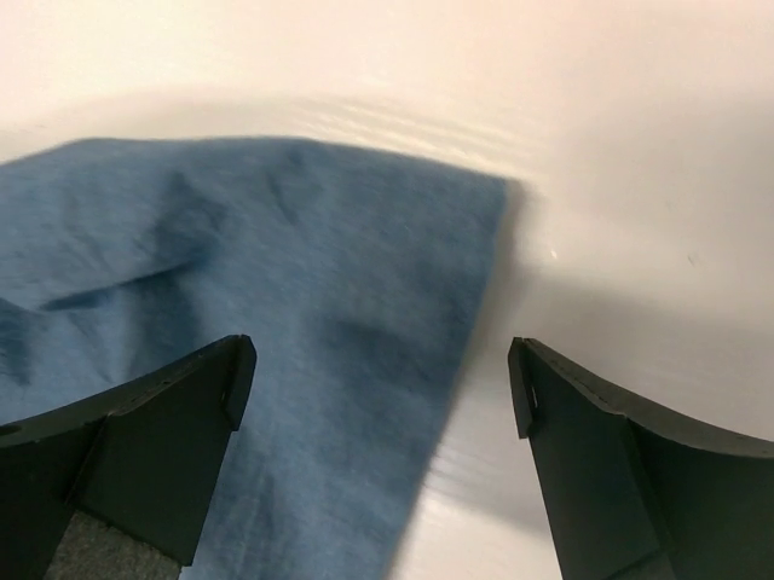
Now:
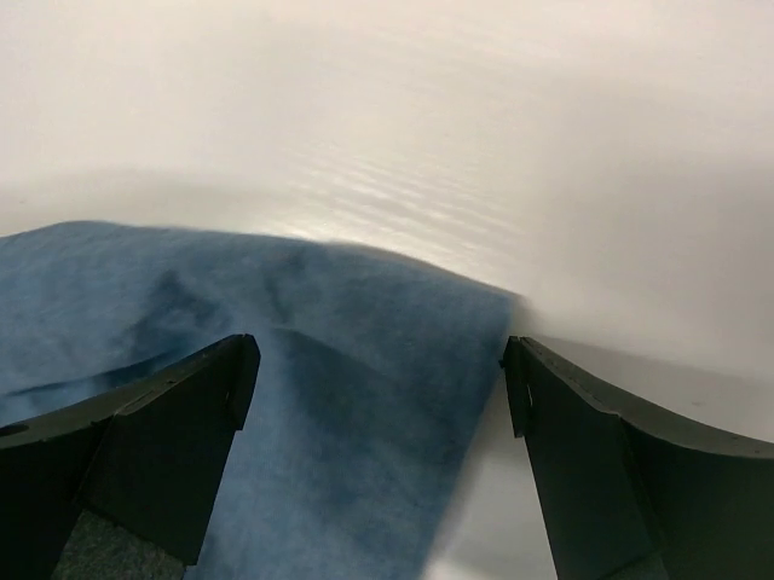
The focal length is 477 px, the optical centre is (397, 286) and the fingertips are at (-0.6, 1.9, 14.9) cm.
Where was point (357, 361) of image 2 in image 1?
[361, 250]
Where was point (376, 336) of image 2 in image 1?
[378, 224]
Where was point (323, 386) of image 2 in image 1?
[333, 277]
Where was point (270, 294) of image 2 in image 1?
[274, 193]
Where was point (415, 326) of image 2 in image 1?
[414, 211]
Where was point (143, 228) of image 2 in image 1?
[154, 138]
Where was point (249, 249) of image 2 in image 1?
[253, 147]
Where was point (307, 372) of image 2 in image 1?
[317, 266]
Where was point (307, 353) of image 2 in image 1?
[315, 248]
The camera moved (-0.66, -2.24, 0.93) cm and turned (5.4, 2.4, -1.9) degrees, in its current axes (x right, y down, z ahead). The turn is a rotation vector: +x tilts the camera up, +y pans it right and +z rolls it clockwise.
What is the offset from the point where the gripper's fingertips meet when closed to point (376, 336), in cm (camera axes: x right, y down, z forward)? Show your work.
Match in image 1: (378, 224)
Lens distortion: small
With the camera's turn undone = (378, 224) rotated by (-5.4, -2.4, 1.9) degrees = (359, 268)
Parallax in y = 268 − 336 = -68 px
Pixels from centre = 268 − 286 = -18 px
Depth = (focal length × move down − pixels from centre × move ahead) ÷ parallax = (477 × (-2.24) − (-18) × 0.93) ÷ (-68) = (-1068.48 − (-16.74)) ÷ (-68) = -1051.74 ÷ (-68) = 15.5 cm
Right of the camera = (x − centre x) × depth ÷ focal length = (376 − 397) × 15.5 ÷ 477 = -0.7 cm
Down from the camera = (y − centre y) × depth ÷ focal length = (336 − 286) × 15.5 ÷ 477 = 1.6 cm
Offset = (right, down, depth) − fingertips = (-0.7, 1.6, 15.5) − (-0.6, 1.9, 14.9) = (-0.1, -0.3, 0.6) cm
Between the fingers? maybe
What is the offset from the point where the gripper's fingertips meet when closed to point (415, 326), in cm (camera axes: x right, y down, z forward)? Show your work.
Match in image 1: (414, 211)
Lens distortion: small
With the camera's turn undone = (414, 211) rotated by (-5.4, -2.4, 1.9) degrees = (396, 257)
Parallax in y = 257 − 326 = -69 px
Pixels from centre = 257 − 286 = -29 px
Depth = (focal length × move down − pixels from centre × move ahead) ÷ parallax = (477 × (-2.24) − (-29) × 0.93) ÷ (-69) = (-1068.48 − (-26.97)) ÷ (-69) = -1041.51 ÷ (-69) = 15.1 cm
Right of the camera = (x − centre x) × depth ÷ focal length = (415 − 397) × 15.1 ÷ 477 = 0.6 cm
Down from the camera = (y − centre y) × depth ÷ focal length = (326 − 286) × 15.1 ÷ 477 = 1.3 cm
Offset = (right, down, depth) − fingertips = (0.6, 1.3, 15.1) − (-0.6, 1.9, 14.9) = (1.2, -0.6, 0.2) cm
Between the fingers? maybe
